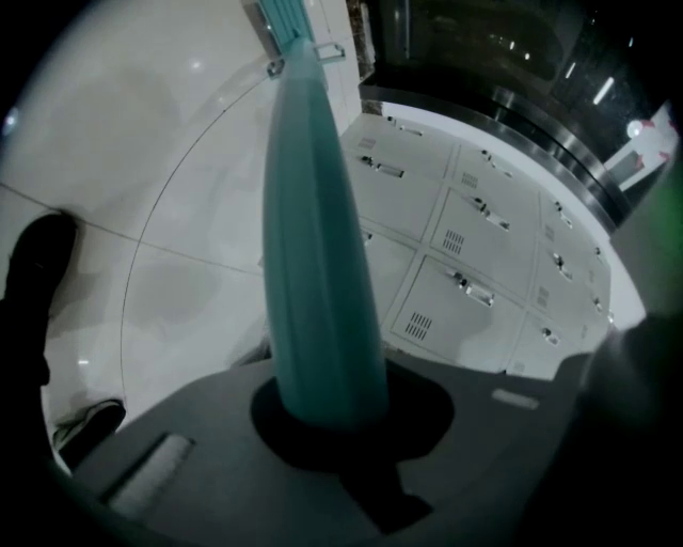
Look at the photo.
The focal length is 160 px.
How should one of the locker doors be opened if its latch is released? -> Pull it gently outwards
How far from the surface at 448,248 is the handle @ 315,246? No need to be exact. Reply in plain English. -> About 51 cm, straight-line.
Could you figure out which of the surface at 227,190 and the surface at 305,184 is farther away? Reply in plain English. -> The surface at 227,190, by depth.
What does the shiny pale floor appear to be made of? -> Polished tile or stone
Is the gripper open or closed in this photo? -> It cannot be determined clearly, as the gripper's jaws are not plainly visible.
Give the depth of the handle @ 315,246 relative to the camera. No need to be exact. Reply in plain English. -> I'd say 6 cm.
